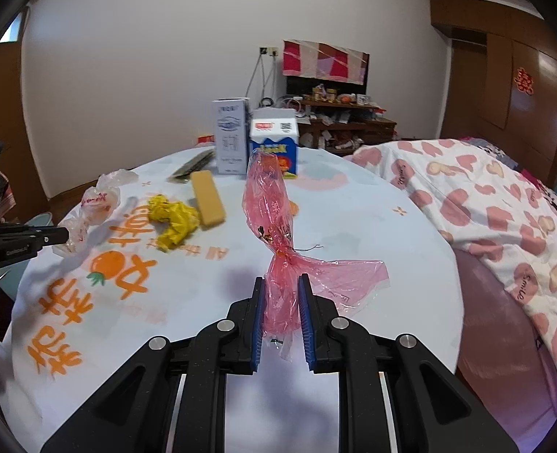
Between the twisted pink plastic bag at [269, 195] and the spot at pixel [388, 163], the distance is 764 millimetres.
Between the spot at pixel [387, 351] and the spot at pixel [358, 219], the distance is 221 millimetres.
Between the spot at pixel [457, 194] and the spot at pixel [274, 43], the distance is 2034 millimetres.
